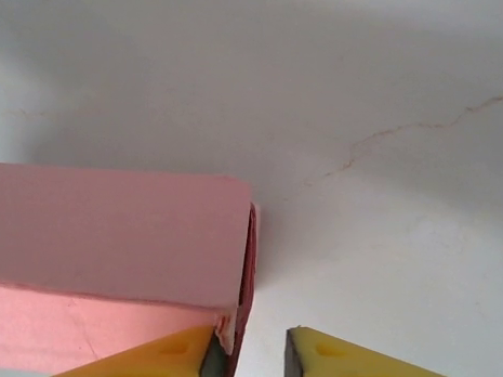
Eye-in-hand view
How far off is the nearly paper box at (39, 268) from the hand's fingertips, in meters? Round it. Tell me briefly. Measured from the fingertips, the nearly paper box at (39, 268) is 0.05 m away.
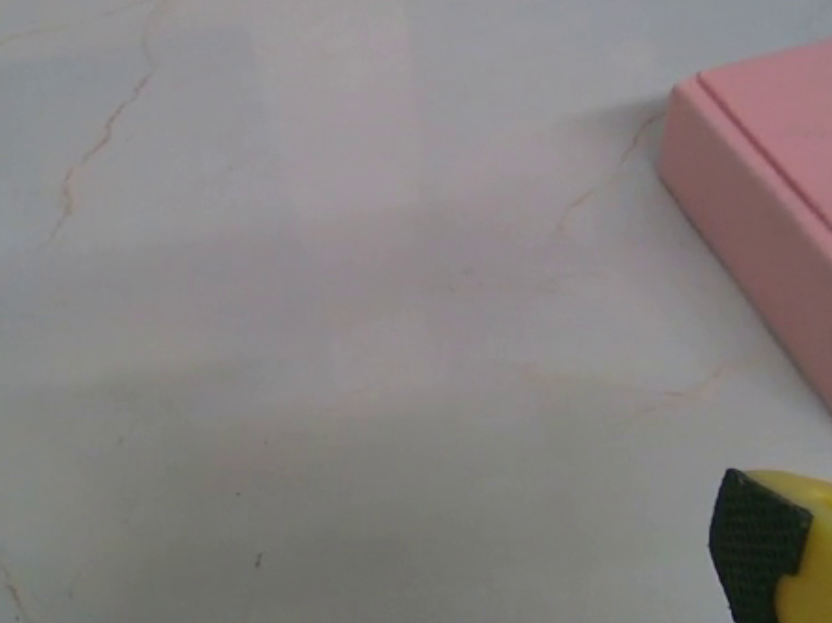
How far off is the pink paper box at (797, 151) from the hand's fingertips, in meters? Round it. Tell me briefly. Measured from the fingertips, the pink paper box at (797, 151) is 0.17 m away.
